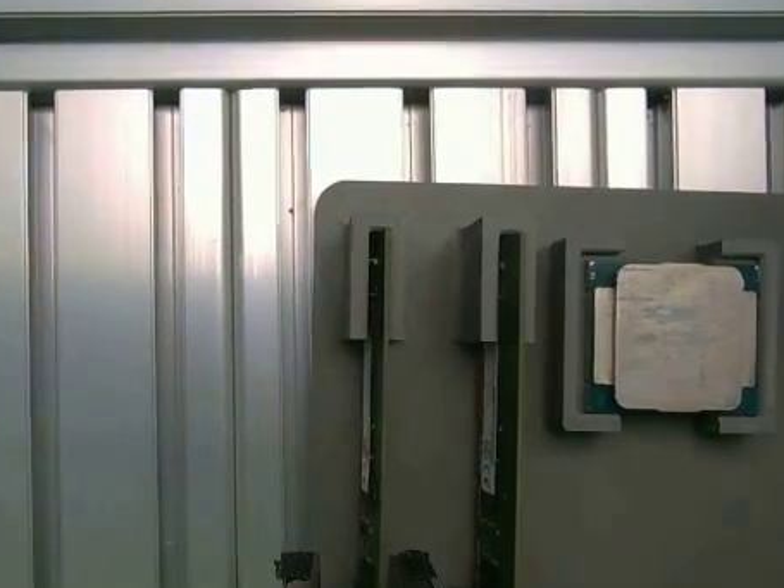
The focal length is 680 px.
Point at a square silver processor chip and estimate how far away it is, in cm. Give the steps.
Position in the image: (684, 316)
Endpoints: (684, 264), (684, 411)
Apparent size = 411 - 264 = 147 px
True size: about 4.3 cm
Depth = focal length * true size / apparent size = 680 * 4.3 / 147 = 19.9 cm
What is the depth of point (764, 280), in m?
0.20
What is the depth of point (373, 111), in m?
0.22
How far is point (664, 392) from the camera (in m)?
0.20
